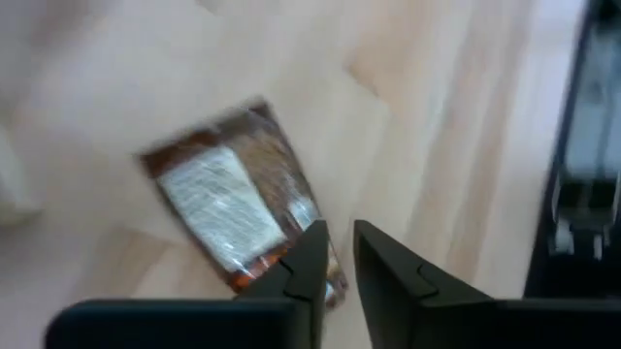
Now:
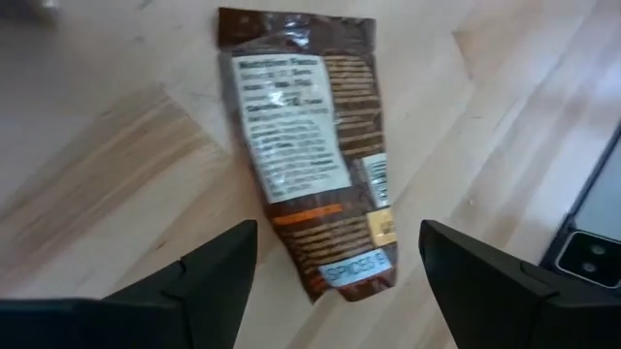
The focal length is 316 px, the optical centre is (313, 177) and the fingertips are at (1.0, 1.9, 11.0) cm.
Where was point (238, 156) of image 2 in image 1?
[193, 244]
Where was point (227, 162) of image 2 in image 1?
[187, 251]
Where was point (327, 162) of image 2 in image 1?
[259, 224]
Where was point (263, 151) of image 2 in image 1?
[206, 235]
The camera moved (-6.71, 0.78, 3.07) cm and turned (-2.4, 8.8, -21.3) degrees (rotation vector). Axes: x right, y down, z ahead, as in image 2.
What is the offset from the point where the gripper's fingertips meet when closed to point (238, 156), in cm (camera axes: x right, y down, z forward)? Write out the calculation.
In image 1: (193, 244)
Lens distortion: small
Without the rotation = (193, 244) rotated by (2.4, -8.8, 21.3) degrees = (120, 174)
Disparity in x = 120 - 238 = -118 px
Pixels from centre = 120 - 313 = -193 px
Depth = (focal length * move right - pixels from centre * move ahead) / disparity = (316 * (-6.71) - (-193) * 3.07) / (-118) = (-2120.36 - (-592.51)) / (-118) = -1527.85 / (-118) = 12.9 cm
Right of the camera = (x - centre x) * depth / focal length = (238 - 313) * 12.9 / 316 = -3.1 cm
Down from the camera = (y - centre y) * depth / focal length = (156 - 177) * 12.9 / 316 = -0.9 cm
Offset = (right, down, depth) - fingertips = (-3.1, -0.9, 12.9) - (1.0, 1.9, 11.0) = (-4.1, -2.8, 1.9) cm
Would the fingertips close on that exact spot? no
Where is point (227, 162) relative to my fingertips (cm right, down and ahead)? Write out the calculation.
In image 1: (187, 251)
Lens distortion: small
Without the rotation = (187, 251) rotated by (2.4, -8.8, 21.3) degrees = (111, 179)
Disparity in x = 111 - 227 = -116 px
Pixels from centre = 111 - 313 = -202 px
Depth = (focal length * move right - pixels from centre * move ahead) / disparity = (316 * (-6.71) - (-202) * 3.07) / (-116) = (-2120.36 - (-620.14)) / (-116) = -1500.22 / (-116) = 12.9 cm
Right of the camera = (x - centre x) * depth / focal length = (227 - 313) * 12.9 / 316 = -3.5 cm
Down from the camera = (y - centre y) * depth / focal length = (162 - 177) * 12.9 / 316 = -0.6 cm
Offset = (right, down, depth) - fingertips = (-3.5, -0.6, 12.9) - (1.0, 1.9, 11.0) = (-4.5, -2.5, 1.9) cm
Would the fingertips close on that exact spot? no
